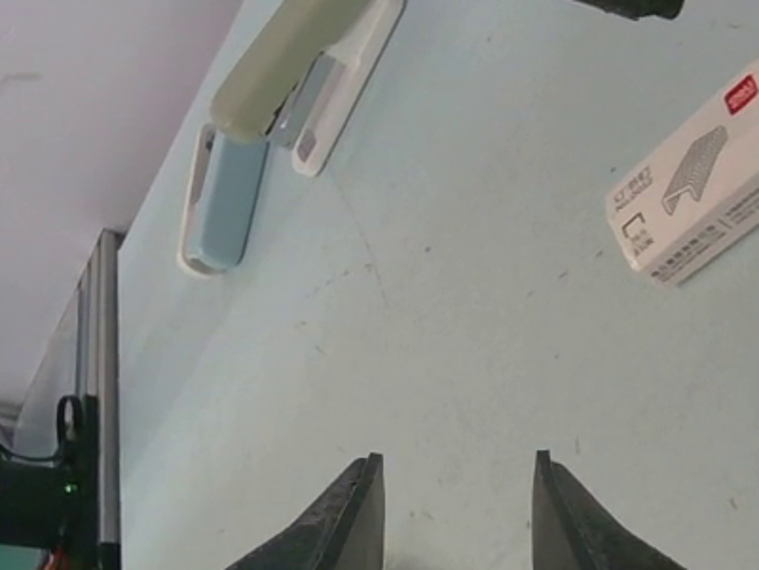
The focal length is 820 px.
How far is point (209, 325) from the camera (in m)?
0.51
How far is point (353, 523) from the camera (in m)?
0.11
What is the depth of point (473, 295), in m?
0.30
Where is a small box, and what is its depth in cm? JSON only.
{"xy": [744, 156], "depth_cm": 19.2}
